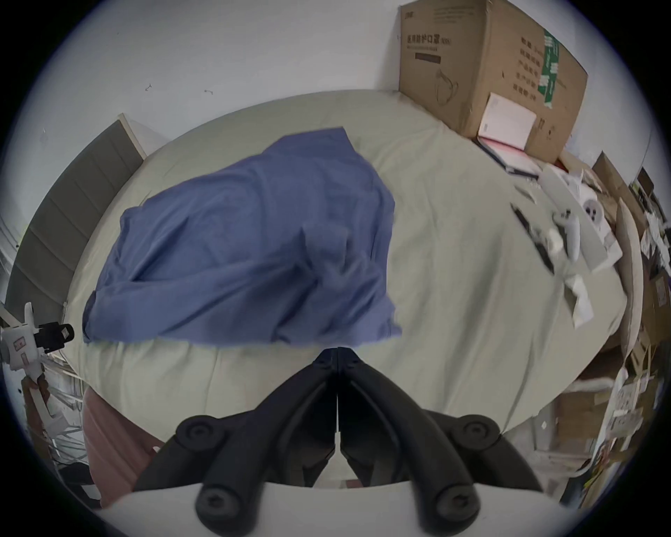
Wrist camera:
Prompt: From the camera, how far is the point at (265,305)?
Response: The camera is 18.7 centimeters from the point at (265,305).

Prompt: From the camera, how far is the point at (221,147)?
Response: The camera is 43.8 centimeters from the point at (221,147).

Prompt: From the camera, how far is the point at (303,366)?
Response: The camera is 16.8 centimeters from the point at (303,366).

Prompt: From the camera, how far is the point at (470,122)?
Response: The camera is 35.6 centimeters from the point at (470,122).

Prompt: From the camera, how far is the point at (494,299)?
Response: The camera is 17.9 centimeters from the point at (494,299).

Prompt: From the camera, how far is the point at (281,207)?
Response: The camera is 25.9 centimeters from the point at (281,207).

